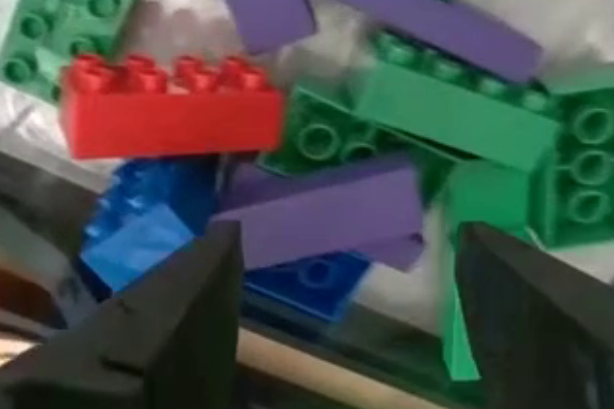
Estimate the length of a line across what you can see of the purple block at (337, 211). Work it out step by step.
Actual size ~ 6.7 cm
Edge pixels: (215, 213), (423, 210)
Size in the image = sqrt((423 - 215)**2 + (213 - 210)**2) = 208 px
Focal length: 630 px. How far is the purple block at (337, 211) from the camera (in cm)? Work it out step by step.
Distance from the camera = focal length * actual size / size in the image = 630 * 6.7 / 208 = 20.3 cm
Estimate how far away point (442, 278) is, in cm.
26.5
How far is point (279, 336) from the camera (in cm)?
25.3
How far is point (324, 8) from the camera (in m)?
0.214
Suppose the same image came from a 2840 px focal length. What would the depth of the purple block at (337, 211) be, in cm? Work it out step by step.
Distance from the camera = focal length * actual size / size in the image = 2840 * 6.7 / 208 = 91.5 cm
